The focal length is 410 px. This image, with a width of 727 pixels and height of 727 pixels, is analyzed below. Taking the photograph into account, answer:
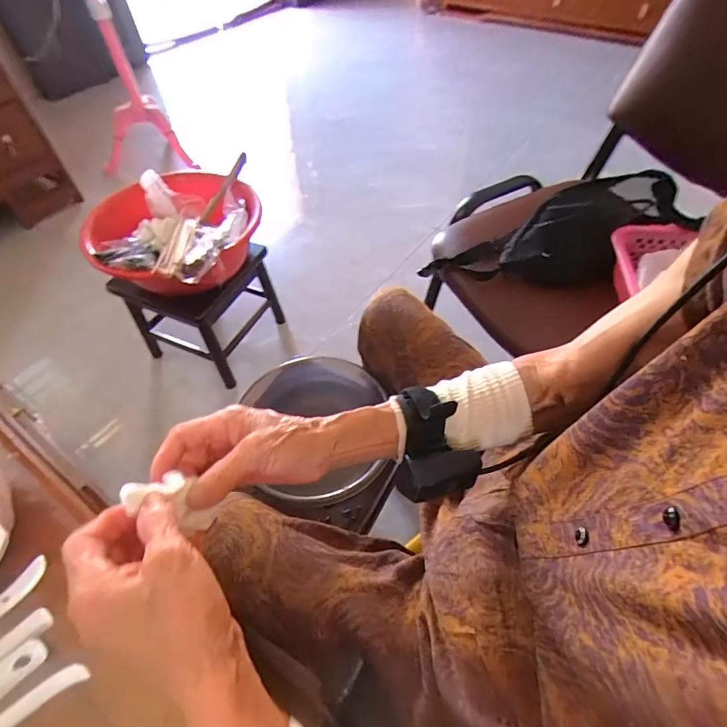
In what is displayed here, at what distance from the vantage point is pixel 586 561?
0.250 meters

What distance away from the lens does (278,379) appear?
2.241 ft

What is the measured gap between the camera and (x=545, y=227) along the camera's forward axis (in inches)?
24.15

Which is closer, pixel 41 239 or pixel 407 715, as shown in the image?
pixel 407 715

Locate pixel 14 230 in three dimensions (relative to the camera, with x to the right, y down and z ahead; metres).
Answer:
(-1.250, -0.477, 1.477)

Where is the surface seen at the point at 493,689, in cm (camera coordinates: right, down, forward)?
(9.8, 24.5, 30.9)

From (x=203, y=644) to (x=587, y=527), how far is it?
232 mm

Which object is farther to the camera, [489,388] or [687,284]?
[489,388]

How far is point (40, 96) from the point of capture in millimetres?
1558

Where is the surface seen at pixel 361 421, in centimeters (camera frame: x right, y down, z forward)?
(-0.1, 4.6, 32.6)

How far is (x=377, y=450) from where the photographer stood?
343mm

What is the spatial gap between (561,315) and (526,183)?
0.317m

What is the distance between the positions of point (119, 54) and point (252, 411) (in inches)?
69.68

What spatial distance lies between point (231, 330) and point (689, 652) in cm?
119.4

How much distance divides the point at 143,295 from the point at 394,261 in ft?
2.389

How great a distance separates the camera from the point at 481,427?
1.177 feet

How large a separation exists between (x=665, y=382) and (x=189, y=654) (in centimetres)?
28.5

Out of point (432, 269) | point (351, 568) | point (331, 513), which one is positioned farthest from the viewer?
point (432, 269)

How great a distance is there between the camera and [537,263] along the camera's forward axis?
0.626 metres

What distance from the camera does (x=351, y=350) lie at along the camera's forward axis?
1195 millimetres

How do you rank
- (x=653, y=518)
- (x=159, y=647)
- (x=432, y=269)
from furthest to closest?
1. (x=432, y=269)
2. (x=653, y=518)
3. (x=159, y=647)

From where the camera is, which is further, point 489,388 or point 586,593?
point 489,388

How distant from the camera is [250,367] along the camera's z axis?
1.101 meters
